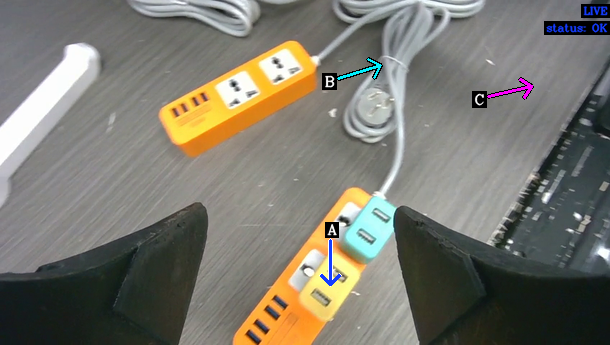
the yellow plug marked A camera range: 195 mm
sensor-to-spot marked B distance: 322 mm
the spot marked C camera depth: 325 mm
